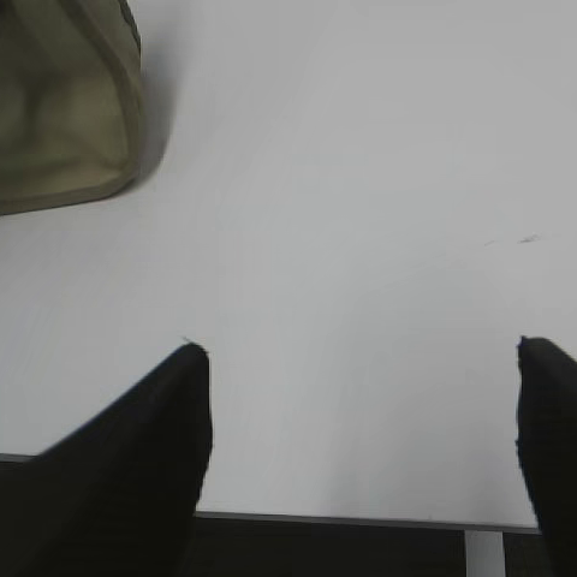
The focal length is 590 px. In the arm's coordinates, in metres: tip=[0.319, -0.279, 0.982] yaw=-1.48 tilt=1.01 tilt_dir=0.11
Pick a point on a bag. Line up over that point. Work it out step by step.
Bag: pixel (57, 108)
Going straight down, the gripper lands at: (374, 556)
Gap right in the image ~ -0.220 m
Gap up in the image ~ 0.287 m
Image right, in the arm's axes = (cos(yaw), sin(yaw)) = (cos(-1.48), sin(-1.48)) = (0.091, -0.996)
Image up, in the arm's axes = (-sin(yaw), cos(yaw)) = (0.996, 0.091)
Move = gap right * image right + gap up * image up = -0.220 * (0.091, -0.996) + 0.287 * (0.996, 0.091) = (0.266, 0.245) m
New position = tip + move = (0.319, -0.279) + (0.266, 0.245) = (0.585, -0.034) m
Length of the move = sqrt(0.266**2 + 0.245**2) = 0.362 m
Lined up before the move (within 0.02 m)? 0.362 >= 0.02, so no
